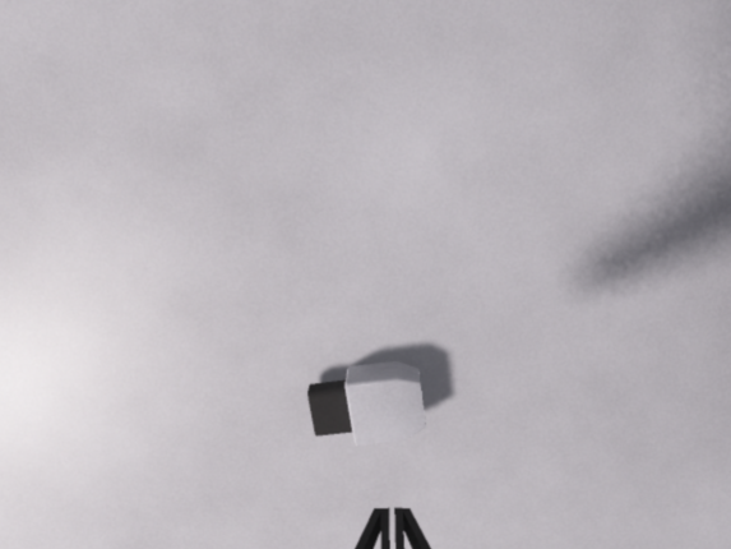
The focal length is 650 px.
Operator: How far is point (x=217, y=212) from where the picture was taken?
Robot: 17.4cm
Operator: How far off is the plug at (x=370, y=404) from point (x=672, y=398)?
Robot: 8.6cm
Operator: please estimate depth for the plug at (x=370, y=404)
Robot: 17.5cm
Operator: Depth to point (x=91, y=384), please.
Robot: 19.0cm
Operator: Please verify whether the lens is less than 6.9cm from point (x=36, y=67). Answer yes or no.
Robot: No
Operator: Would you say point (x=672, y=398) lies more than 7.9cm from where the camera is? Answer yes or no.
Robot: Yes
